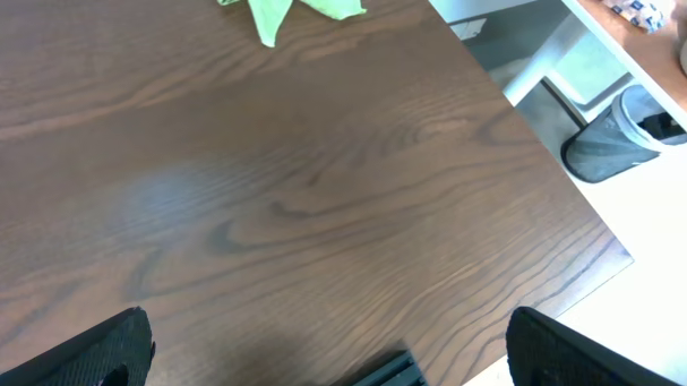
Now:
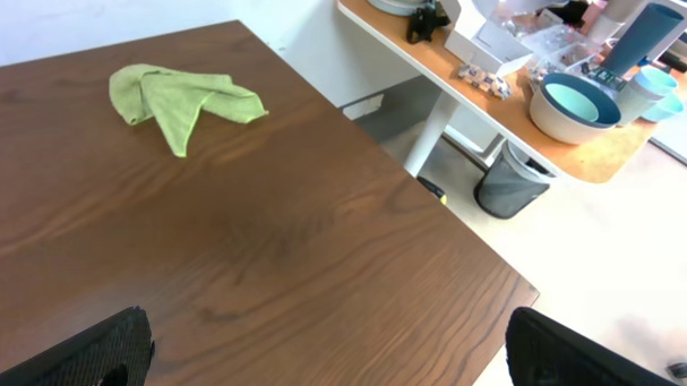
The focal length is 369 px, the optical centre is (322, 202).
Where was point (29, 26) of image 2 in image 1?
out of view
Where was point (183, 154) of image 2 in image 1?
[272, 43]
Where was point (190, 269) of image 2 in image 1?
[266, 162]
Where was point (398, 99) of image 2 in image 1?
[501, 28]
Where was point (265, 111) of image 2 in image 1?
[362, 9]
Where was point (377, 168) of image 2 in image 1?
[476, 91]
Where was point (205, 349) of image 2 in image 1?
[272, 239]
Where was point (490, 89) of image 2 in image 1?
[635, 18]
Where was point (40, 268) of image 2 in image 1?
[129, 134]
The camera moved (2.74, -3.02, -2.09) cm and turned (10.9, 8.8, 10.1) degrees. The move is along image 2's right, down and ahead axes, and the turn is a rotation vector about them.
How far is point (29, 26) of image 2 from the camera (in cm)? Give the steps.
Same point in image 1: out of view, so can't triangulate
Depth ≈ 59.5 cm
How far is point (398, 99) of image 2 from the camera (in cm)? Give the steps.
Same point in image 1: (501, 28)
Lens distortion: small
Corrected for the turn = (501, 28) rotated by (-10.9, -8.8, -10.1) degrees = (403, 94)
Shift in x = 403 - 398 = 5 px, too small to triangulate
Depth ≈ 175.0 cm
